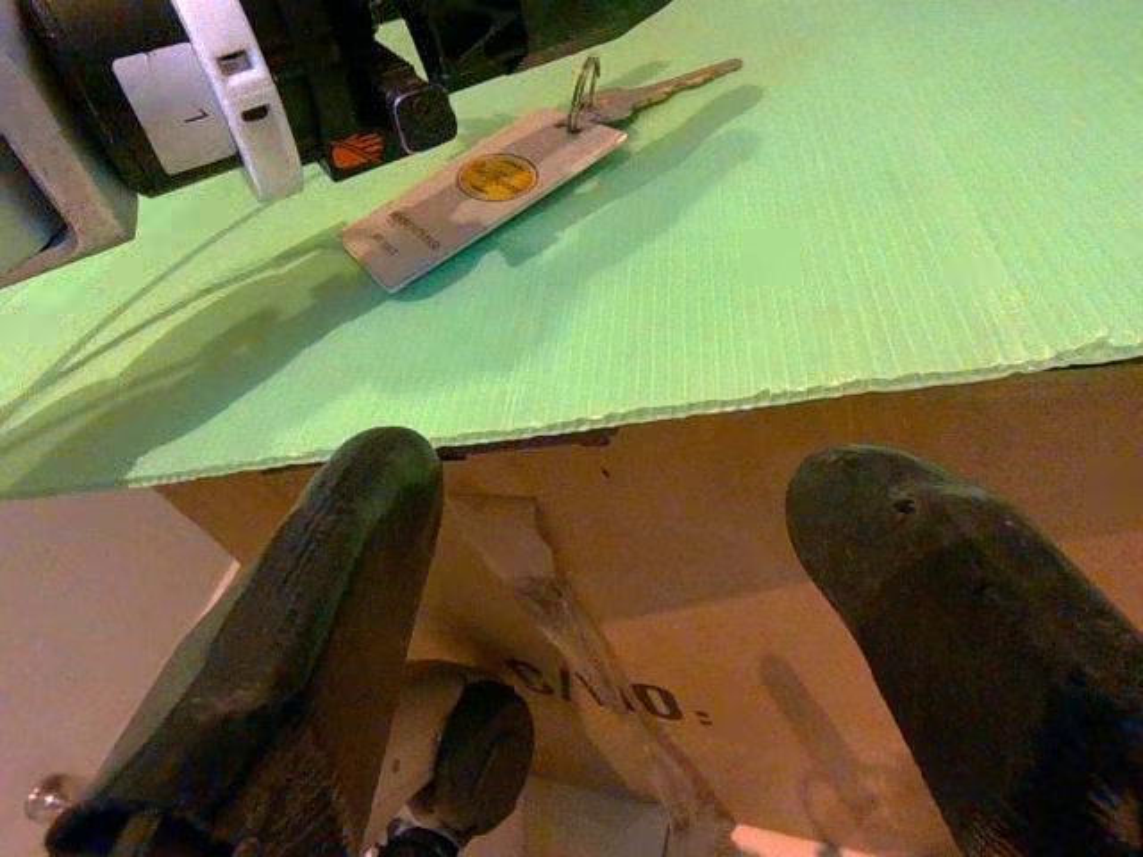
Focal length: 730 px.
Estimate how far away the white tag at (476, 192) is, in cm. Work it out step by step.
Real span ≈ 7.8 cm
Endpoints: (362, 265), (570, 133)
Span in the image = sqrt((570 - 362)^2 + (265 - 133)^2) = 246 px
Depth = focal length * real span / span in the image = 730 * 7.8 / 246 = 23.1 cm
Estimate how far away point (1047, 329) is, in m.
0.125
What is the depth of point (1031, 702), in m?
0.061
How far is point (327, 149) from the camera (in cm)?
16.9
